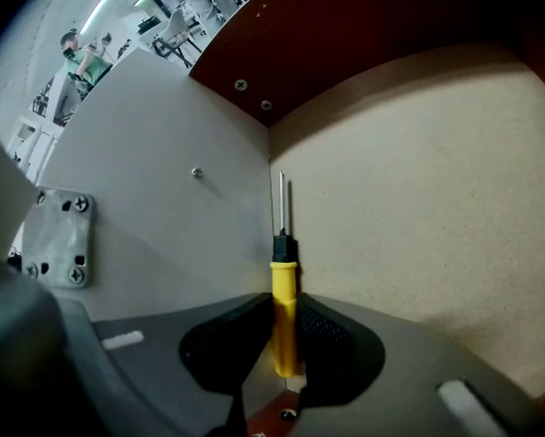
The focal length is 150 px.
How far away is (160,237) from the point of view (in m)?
0.07

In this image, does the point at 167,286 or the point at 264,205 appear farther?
the point at 264,205

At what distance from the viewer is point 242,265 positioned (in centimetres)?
9.9

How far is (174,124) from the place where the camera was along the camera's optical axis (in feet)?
0.28

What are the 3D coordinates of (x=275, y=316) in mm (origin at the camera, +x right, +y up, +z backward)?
(1, -73, -100)

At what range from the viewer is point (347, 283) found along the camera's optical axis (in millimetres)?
79

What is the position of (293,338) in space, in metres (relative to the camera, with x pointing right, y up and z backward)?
(0.014, -0.092, -0.095)

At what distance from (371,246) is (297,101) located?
14.1 centimetres

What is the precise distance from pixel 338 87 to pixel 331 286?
0.16 metres

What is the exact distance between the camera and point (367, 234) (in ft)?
0.25

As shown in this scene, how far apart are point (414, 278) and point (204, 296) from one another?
0.12 m

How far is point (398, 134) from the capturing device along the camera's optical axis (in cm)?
6.6

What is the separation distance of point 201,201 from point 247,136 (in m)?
0.08

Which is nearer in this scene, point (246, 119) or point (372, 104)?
point (372, 104)

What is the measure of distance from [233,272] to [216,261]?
0.01m

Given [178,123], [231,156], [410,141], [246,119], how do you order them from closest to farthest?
1. [410,141]
2. [178,123]
3. [231,156]
4. [246,119]

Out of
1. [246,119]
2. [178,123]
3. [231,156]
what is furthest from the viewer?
[246,119]

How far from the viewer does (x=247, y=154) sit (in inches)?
4.87

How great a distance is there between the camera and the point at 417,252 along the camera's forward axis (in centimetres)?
5.5

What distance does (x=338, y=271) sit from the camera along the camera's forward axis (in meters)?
0.08

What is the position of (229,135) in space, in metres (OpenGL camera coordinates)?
(-0.037, 0.068, -0.114)

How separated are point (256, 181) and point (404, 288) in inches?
4.96

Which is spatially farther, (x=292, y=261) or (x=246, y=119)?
(x=246, y=119)
